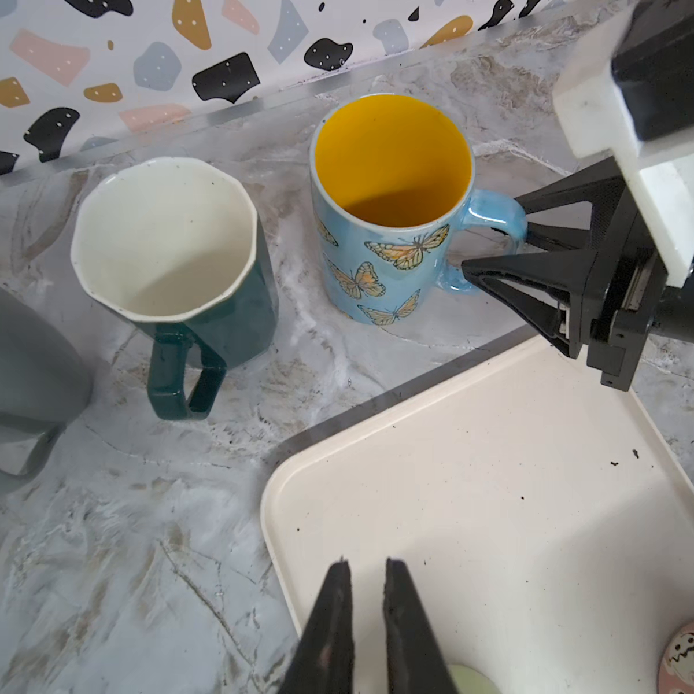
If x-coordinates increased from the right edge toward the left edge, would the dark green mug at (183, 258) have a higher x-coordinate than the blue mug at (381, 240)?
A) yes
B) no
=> A)
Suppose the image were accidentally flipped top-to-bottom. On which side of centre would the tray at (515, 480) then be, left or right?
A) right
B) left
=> A)
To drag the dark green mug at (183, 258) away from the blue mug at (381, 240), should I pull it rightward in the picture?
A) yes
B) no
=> B)
